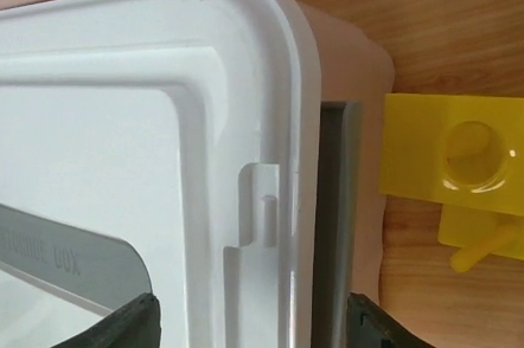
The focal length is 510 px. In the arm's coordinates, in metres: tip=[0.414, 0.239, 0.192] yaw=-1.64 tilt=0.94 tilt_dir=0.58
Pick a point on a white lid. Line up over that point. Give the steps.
White lid: pixel (115, 105)
Going straight down, the gripper lands at: (283, 296)
Offset right in the image ≈ -0.063 m
Offset up in the image ≈ 0.061 m
Image right, in the arm's axes = (cos(yaw), sin(yaw)) = (cos(-1.64), sin(-1.64)) = (-0.069, -0.998)
Image up, in the arm's axes = (-sin(yaw), cos(yaw)) = (0.998, -0.069)
Move = offset right × image right + offset up × image up = -0.063 × (-0.069, -0.998) + 0.061 × (0.998, -0.069) = (0.065, 0.059) m
New position = tip + move = (0.414, 0.239) + (0.065, 0.059) = (0.479, 0.298) m
Length of the move = √(0.065² + 0.059²) = 0.088 m
Already lined up (within 0.02 m)? 0.088 ≥ 0.02, so no
